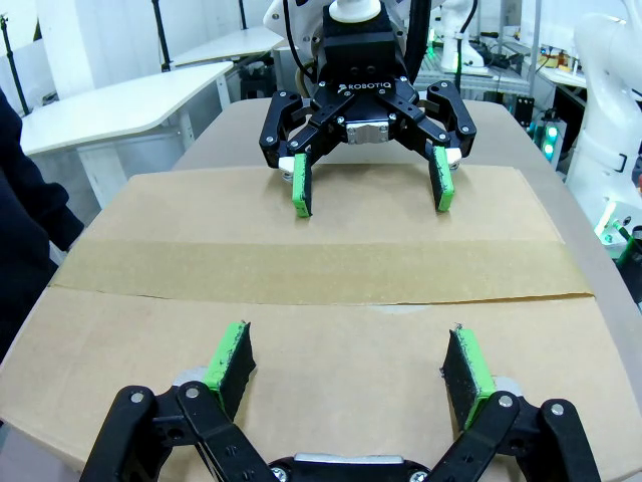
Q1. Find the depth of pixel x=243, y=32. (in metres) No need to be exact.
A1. It's 2.02 metres away.

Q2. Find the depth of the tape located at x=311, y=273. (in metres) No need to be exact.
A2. It's 0.19 metres away.

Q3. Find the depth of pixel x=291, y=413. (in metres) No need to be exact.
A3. It's 0.13 metres away.

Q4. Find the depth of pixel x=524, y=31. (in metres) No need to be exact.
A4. It's 1.35 metres away.

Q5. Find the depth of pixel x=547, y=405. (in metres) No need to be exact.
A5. It's 0.08 metres away.

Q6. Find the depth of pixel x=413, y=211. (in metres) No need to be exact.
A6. It's 0.24 metres away.

